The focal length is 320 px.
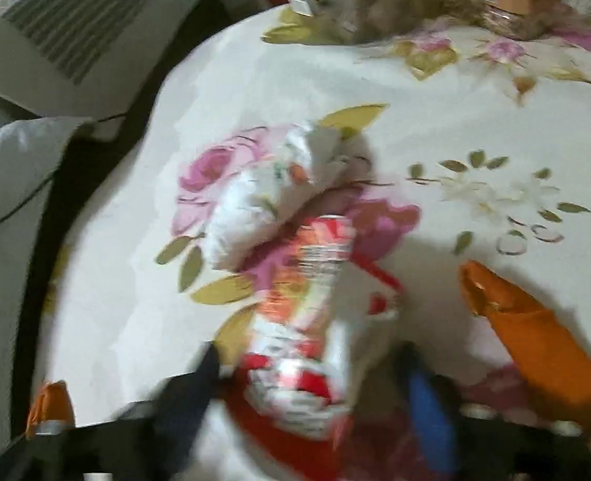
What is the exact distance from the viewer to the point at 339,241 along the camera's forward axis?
97 mm

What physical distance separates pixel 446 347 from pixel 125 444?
0.113 metres

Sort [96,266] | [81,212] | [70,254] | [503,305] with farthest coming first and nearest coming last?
[81,212] > [70,254] > [96,266] > [503,305]

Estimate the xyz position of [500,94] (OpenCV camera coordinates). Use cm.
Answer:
(11.6, -8.7, 14.4)

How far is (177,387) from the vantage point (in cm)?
8.5

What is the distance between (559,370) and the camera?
7.6cm

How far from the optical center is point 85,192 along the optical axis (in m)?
0.310

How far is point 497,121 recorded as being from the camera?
0.139 meters

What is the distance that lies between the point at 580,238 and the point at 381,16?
20.1 cm

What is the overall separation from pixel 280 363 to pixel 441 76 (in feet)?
0.597

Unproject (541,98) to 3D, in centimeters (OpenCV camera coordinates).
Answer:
(14.0, -8.7, 13.3)

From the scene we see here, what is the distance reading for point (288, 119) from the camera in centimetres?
19.1

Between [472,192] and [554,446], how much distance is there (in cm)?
11.2

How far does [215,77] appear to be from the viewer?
26.0cm

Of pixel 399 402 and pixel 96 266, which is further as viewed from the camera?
pixel 96 266

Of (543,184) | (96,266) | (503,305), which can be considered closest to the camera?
(503,305)

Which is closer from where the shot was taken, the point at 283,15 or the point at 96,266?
the point at 96,266

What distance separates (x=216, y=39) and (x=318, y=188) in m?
0.278

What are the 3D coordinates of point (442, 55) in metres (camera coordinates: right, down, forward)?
(0.096, -0.127, 0.173)

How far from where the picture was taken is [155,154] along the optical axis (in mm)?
247

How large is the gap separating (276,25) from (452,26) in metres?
0.162

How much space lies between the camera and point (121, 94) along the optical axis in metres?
0.459
